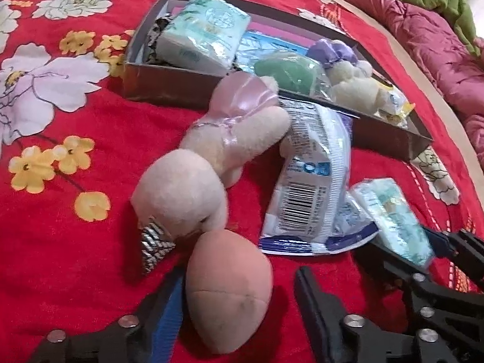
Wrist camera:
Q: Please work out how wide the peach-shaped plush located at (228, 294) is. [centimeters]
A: It measures about 3.5 centimeters.
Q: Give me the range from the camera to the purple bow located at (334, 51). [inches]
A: Close to 8.2 inches.
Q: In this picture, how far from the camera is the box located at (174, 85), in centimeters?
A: Approximately 14.7 centimeters.
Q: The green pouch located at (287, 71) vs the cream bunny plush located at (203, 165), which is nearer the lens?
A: The cream bunny plush is in front.
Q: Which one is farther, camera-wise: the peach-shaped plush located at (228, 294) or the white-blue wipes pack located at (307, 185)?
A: That would be the white-blue wipes pack.
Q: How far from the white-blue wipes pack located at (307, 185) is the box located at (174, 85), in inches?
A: About 4.1 inches, straight-line.
